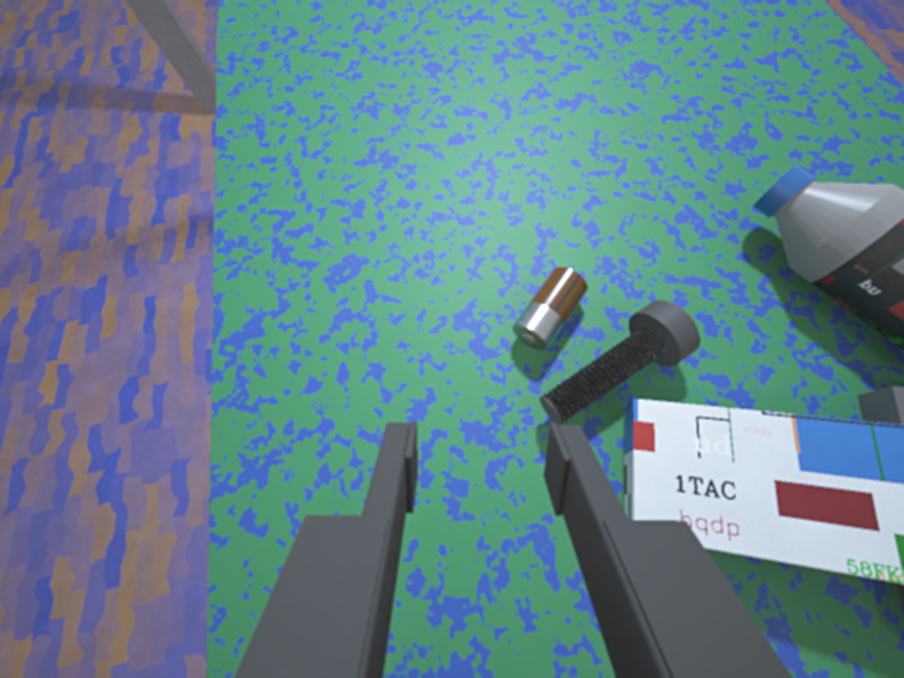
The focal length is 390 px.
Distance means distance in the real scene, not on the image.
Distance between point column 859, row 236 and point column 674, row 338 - 0.115 m
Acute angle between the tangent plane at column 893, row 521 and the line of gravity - 81°
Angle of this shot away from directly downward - 22°
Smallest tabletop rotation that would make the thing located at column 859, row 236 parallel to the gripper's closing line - 50°
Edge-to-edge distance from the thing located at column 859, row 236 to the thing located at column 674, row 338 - 0.087 m
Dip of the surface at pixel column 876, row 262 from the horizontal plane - 56°
